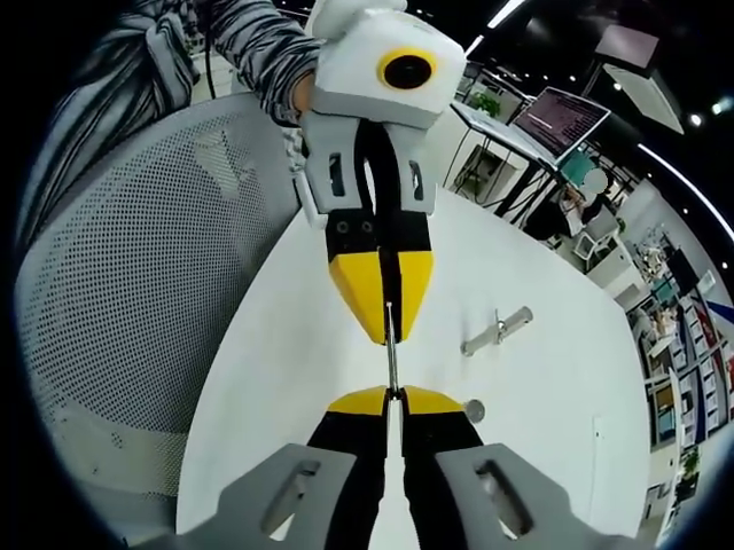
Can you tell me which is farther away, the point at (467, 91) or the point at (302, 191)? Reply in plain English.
As for the point at (467, 91) and the point at (302, 191), the farther away is the point at (467, 91).
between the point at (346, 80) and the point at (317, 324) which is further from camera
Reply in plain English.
Seen from the camera, of the point at (346, 80) and the point at (317, 324) the further one is the point at (317, 324).
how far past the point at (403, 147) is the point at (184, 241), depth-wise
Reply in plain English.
The point at (184, 241) is more remote from the camera than the point at (403, 147) by 2.8 cm.
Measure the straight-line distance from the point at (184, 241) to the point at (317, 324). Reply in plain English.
The segment joining the point at (184, 241) and the point at (317, 324) has a length of 14.8 cm.
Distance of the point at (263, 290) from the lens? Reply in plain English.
From the viewpoint of this photo, the point at (263, 290) is 22.2 cm away.
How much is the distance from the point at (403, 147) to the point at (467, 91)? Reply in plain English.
The point at (403, 147) and the point at (467, 91) sit about 422.6 cm from each other.
